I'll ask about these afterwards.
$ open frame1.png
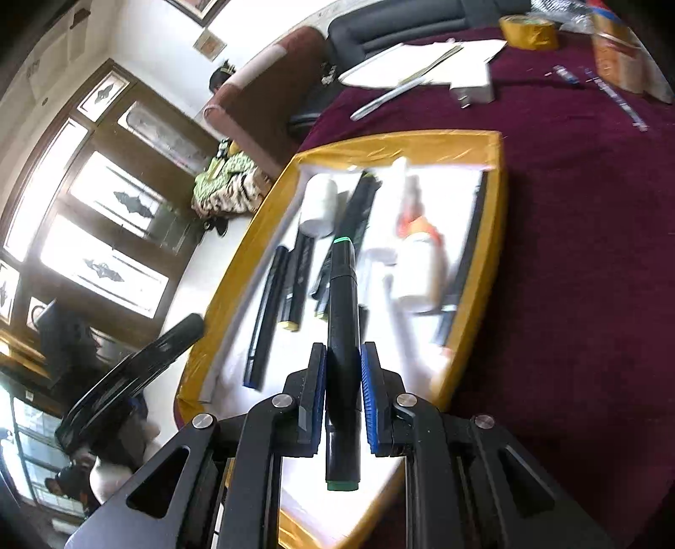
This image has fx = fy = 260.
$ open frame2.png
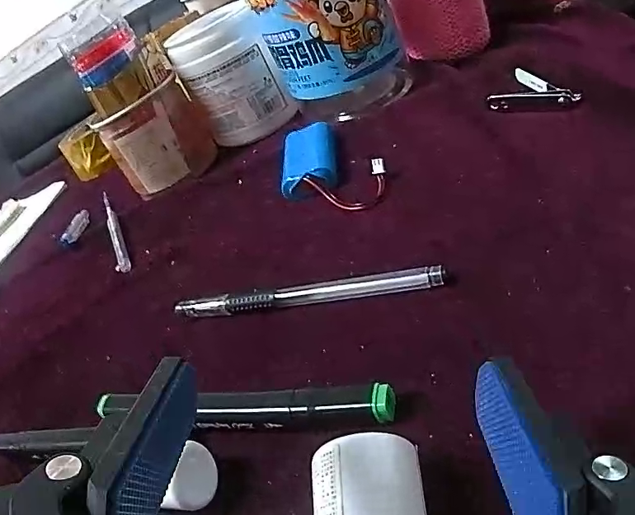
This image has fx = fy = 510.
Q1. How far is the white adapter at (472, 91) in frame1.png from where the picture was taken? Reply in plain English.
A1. Approximately 19.7 cm.

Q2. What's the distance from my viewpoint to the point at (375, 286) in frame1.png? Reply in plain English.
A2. It's about 18.9 cm away.

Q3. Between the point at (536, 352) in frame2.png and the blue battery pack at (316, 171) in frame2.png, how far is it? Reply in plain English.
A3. Roughly 17.6 cm.

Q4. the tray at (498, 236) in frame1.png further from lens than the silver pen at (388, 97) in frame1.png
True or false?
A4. False

